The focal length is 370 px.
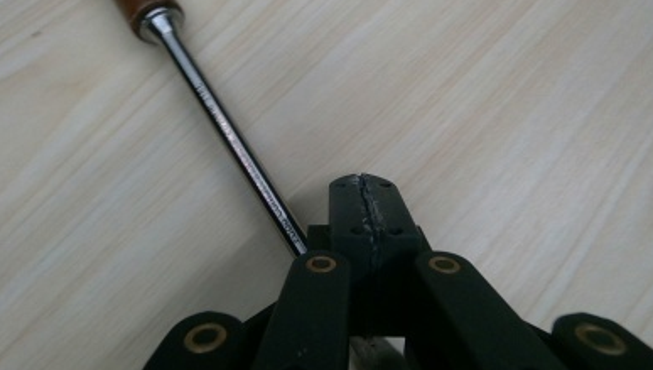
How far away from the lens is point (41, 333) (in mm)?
107

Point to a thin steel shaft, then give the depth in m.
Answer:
(230,144), 0.116 m

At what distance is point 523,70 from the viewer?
13.3 centimetres

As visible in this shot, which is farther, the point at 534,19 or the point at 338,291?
the point at 534,19

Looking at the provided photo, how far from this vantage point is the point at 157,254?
11.3cm

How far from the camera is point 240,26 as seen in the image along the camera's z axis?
13.1cm

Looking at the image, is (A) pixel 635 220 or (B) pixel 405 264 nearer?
(B) pixel 405 264

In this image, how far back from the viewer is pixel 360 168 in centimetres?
12.2

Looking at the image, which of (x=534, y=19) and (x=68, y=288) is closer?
(x=68, y=288)

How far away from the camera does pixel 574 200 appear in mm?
124

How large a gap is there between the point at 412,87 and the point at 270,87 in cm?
5.0

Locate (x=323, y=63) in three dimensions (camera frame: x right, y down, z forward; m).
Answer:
(-0.001, -0.043, 0.130)

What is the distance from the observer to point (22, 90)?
12.2 centimetres

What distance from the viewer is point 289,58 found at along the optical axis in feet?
0.43

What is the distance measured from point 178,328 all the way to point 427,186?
89mm

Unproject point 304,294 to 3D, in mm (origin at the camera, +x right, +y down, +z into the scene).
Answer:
(-4, 19, 62)

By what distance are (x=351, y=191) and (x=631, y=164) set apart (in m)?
0.11

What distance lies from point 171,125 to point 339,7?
7.4 centimetres
